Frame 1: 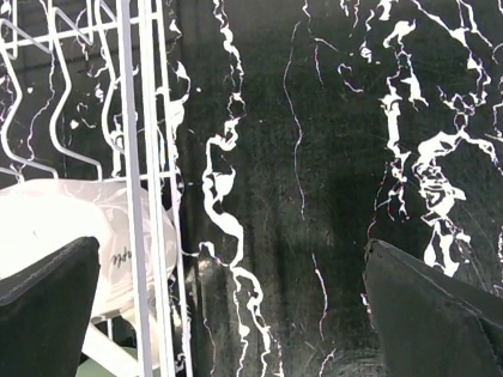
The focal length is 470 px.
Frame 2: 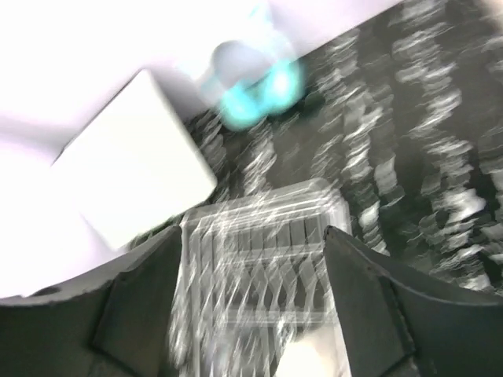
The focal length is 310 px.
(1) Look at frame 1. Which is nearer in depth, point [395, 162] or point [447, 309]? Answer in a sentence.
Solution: Between point [395, 162] and point [447, 309], the one more in the foreground is point [447, 309].
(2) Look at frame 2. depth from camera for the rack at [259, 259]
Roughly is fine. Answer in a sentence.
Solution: The scene depth at the rack at [259, 259] is 60 cm.
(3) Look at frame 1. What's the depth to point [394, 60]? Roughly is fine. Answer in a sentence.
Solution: The picture puts point [394, 60] at a depth of 30 cm.
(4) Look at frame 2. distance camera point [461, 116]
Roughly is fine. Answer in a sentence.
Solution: Seen from the camera, point [461, 116] lies at a depth of 42 cm.
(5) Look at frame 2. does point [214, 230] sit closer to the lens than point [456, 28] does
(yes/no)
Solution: No
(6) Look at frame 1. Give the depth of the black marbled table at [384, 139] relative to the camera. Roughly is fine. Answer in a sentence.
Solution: Relative to the camera, the black marbled table at [384, 139] sits at a depth of 30 cm.
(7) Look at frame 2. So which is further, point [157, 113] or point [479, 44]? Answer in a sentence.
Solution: Between point [479, 44] and point [157, 113], the one that lies farther from the camera is point [157, 113].
